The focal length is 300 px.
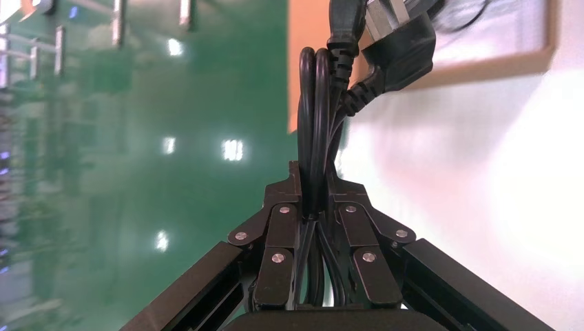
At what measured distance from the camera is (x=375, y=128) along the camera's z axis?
1.217ft

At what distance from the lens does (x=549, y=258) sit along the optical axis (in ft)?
0.919

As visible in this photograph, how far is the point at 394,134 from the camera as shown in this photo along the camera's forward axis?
14.11 inches

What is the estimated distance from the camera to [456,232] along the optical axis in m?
0.320

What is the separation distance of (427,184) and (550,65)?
159mm

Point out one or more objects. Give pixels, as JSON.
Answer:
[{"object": "power cord", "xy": [315, 172]}]

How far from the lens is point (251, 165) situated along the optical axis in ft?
1.923

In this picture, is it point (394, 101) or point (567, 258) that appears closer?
point (567, 258)

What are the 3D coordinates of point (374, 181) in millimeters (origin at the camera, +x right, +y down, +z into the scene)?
(101, 15, 370)

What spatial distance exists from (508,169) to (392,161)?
4.53 inches

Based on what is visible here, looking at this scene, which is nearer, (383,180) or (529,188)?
(529,188)

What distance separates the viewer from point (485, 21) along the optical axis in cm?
30.8

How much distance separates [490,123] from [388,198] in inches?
5.22

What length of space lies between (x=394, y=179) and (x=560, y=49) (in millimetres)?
197

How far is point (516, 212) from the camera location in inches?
11.52

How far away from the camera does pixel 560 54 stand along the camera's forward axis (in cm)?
28.2

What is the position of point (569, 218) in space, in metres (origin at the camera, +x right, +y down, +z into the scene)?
(0.254, 0.046, 0.273)
